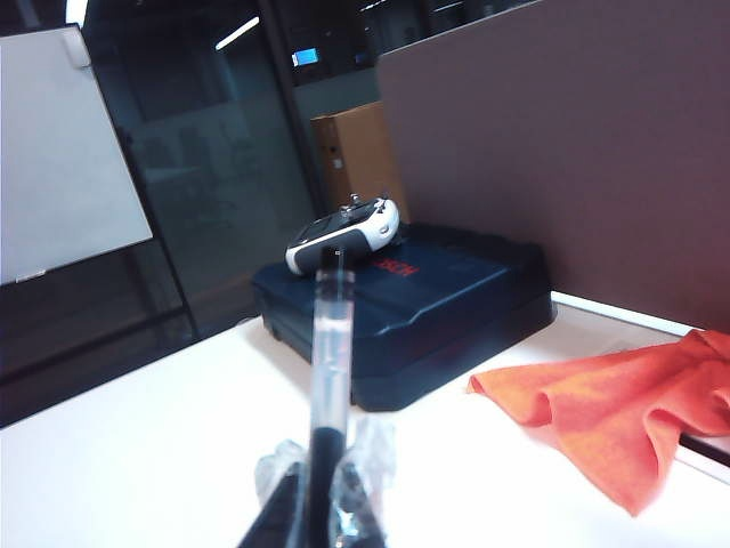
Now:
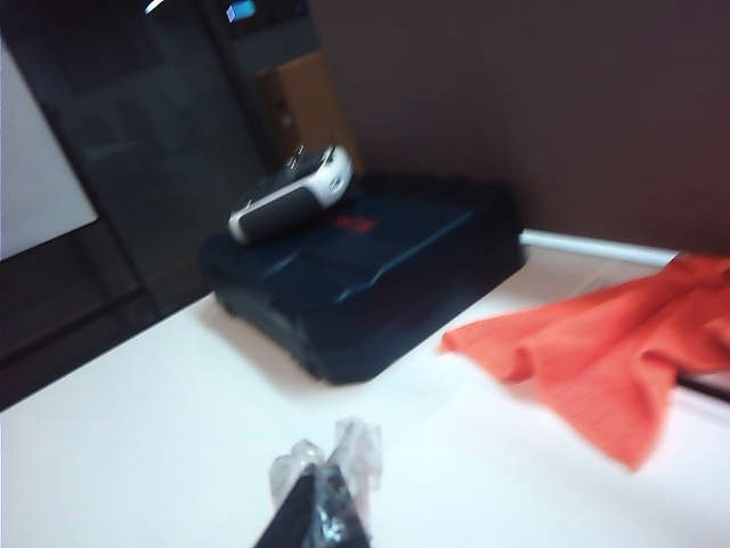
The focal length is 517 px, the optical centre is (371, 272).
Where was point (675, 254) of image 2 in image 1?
[692, 326]
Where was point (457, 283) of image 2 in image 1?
[488, 331]
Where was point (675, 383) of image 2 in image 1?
[678, 442]
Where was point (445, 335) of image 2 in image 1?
[473, 376]
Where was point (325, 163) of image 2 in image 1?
[376, 212]
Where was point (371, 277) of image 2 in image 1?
[411, 317]
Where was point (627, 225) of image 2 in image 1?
[650, 295]
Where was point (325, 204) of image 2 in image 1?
[374, 248]
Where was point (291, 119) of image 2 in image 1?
[342, 162]
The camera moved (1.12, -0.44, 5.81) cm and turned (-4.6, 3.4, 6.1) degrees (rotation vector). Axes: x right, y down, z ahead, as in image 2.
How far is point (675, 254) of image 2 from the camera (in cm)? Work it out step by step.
Same point in image 1: (692, 326)
Lens distortion: small
With the camera's turn undone = (692, 326) rotated by (4.6, -3.4, -6.1) degrees = (652, 252)
Shift in x = 652 − 675 = -23 px
Pixels from centre = 652 − 371 = 281 px
Depth = (focal length × move right − pixels from centre × move ahead) / shift = (517 × 1.12 − 281 × 5.81) / (-23) = (579.04 − 1632.61) / (-23) = -1053.57 / (-23) = 45.8 cm
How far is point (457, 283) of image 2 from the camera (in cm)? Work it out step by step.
Same point in image 1: (488, 331)
Lens distortion: small
With the camera's turn undone = (488, 331) rotated by (4.6, -3.4, -6.1) degrees = (459, 278)
Shift in y = 278 − 283 = -5 px, too small to triangulate
Depth by eye ≈ 51.7 cm
